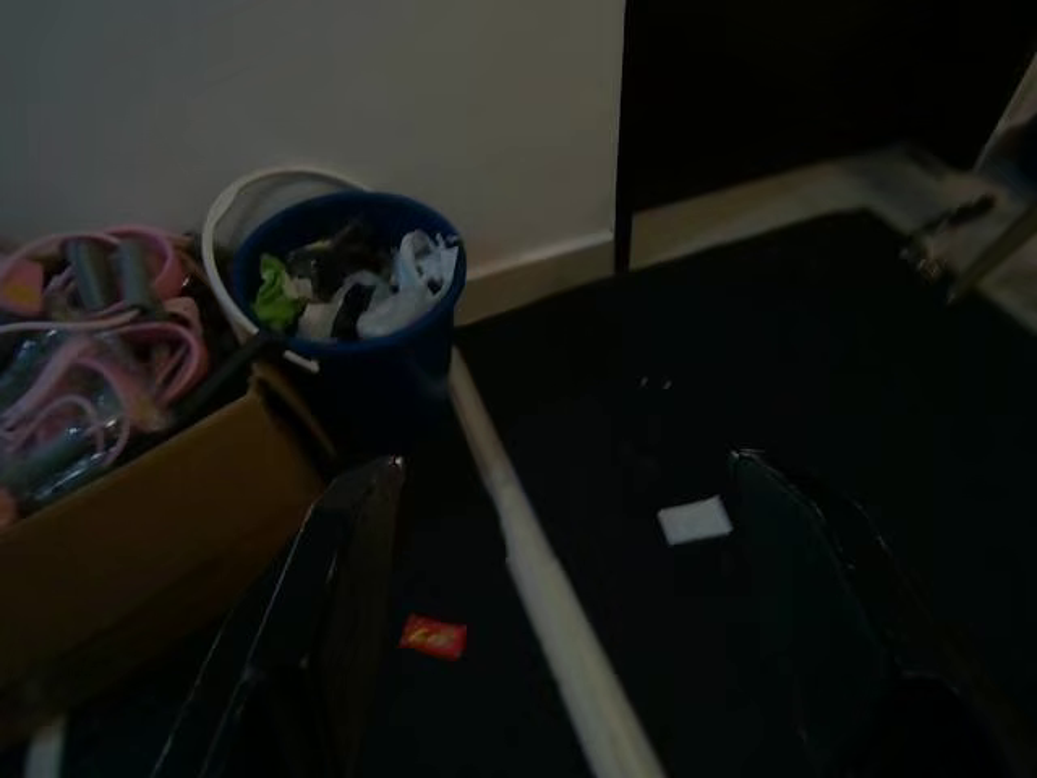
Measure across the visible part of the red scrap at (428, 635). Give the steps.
Actual span: about 9.0 cm
Edges: (402, 628), (466, 645)
Span in pixels = sqrt((466 - 402)^2 + (645 - 628)^2) = 66 px
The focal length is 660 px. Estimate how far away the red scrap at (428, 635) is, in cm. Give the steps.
Distance from the camera = focal length * actual span / span in pixels = 660 * 9.0 / 66 = 90.0 cm
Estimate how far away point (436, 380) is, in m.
0.989
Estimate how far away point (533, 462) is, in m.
1.036
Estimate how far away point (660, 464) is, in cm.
101.2
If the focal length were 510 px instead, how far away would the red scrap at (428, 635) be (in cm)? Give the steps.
Distance from the camera = focal length * actual span / span in pixels = 510 * 9.0 / 66 = 69.5 cm
